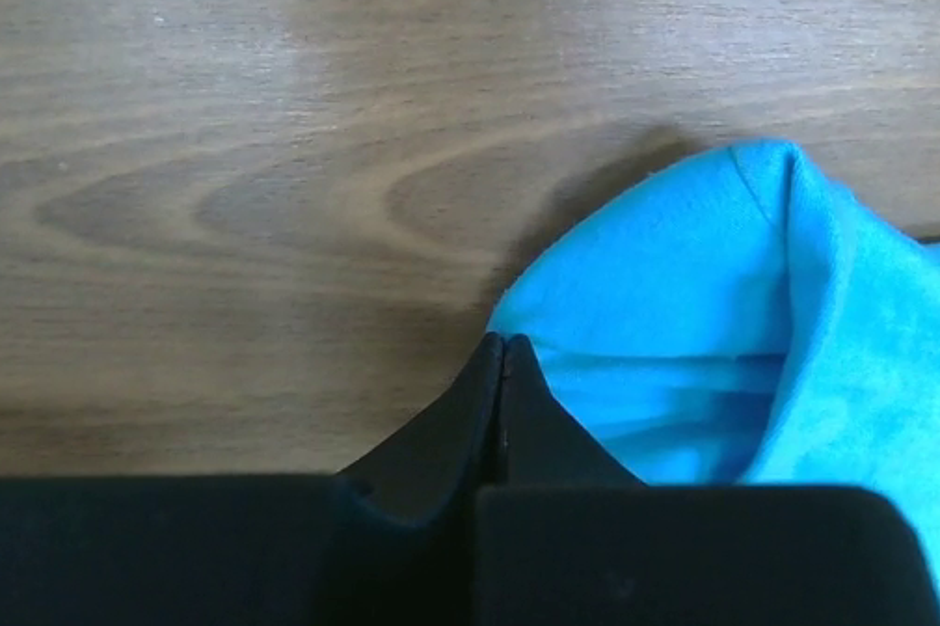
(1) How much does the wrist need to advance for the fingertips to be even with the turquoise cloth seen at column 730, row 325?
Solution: 0.8 cm
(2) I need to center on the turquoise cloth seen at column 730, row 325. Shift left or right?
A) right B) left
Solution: A) right
